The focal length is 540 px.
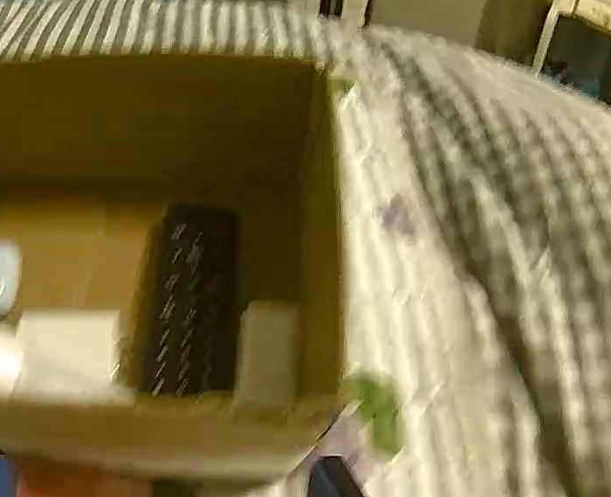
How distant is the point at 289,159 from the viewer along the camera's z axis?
307mm

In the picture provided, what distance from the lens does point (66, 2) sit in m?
0.493

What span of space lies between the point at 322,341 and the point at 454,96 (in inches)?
12.12

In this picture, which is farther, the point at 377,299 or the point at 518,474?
the point at 377,299

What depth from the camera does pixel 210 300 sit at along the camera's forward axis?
268 mm

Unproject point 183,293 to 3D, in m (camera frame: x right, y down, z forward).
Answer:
(-0.062, 0.023, 0.267)

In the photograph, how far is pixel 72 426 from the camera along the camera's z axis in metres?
0.156

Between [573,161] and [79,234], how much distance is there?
0.318 m

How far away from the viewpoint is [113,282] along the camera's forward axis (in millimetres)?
285

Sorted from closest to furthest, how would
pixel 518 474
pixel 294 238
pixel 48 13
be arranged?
1. pixel 518 474
2. pixel 294 238
3. pixel 48 13

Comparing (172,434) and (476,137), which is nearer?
(172,434)

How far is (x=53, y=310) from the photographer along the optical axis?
26.8 cm

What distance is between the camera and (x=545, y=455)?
0.232 m

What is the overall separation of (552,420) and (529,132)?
0.662ft

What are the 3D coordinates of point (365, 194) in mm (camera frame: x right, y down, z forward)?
(40, -35, 350)

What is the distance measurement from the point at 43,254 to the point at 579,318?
1.012 feet

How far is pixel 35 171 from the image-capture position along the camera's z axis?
0.986 ft
